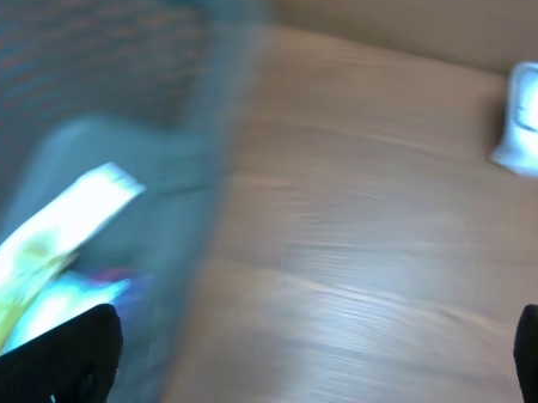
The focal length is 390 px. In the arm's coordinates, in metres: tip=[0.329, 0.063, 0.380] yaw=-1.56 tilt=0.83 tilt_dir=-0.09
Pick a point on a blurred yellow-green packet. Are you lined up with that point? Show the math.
Blurred yellow-green packet: pixel (30, 260)
Spot straight below the gripper: (273, 334)
Error right in the picture: about -0.253 m
Error up in the picture: about 0.068 m
Picture right, in the arm's axes = (cos(yaw), sin(yaw)) = (cos(-1.56), sin(-1.56)) = (0.011, -1.000)
Picture up, in the arm's axes = (-sin(yaw), cos(yaw)) = (1.000, 0.011)
Move = error right * picture right + error up * picture up = -0.253 * (0.011, -1.000) + 0.068 * (1.000, 0.011) = (0.065, 0.254) m
Goal = tip + move = (0.329, 0.063) + (0.065, 0.254) = (0.394, 0.317) m
Length of the move = sqrt(0.065^2 + 0.254^2) = 0.262 m
Lined up (within 0.02 m)? 0.262 >= 0.02, so no
